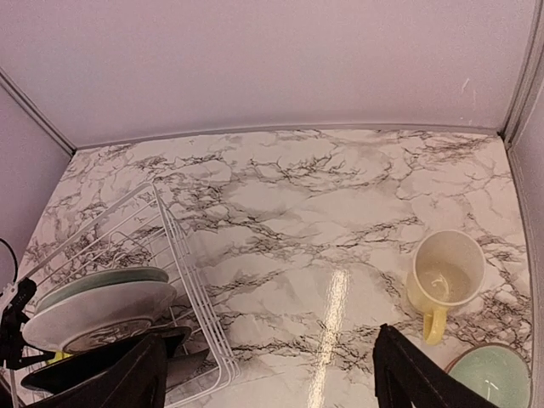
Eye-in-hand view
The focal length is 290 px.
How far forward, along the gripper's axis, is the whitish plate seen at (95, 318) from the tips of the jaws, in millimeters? 110 millimeters.
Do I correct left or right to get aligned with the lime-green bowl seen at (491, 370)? Right.
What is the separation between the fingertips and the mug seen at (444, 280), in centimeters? 32.1 centimeters.
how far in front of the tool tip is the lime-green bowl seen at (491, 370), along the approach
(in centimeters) 4.7 centimeters.
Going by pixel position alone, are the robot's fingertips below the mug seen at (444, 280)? Yes.
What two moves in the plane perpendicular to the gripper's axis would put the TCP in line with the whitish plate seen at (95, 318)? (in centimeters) Left 17.1 centimeters and down 12.5 centimeters.
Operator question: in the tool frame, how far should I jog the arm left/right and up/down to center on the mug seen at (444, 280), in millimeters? Right 229 millimeters and down 139 millimeters.
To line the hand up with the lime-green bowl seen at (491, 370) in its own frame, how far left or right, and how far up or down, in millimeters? Right 239 millimeters and down 163 millimeters.
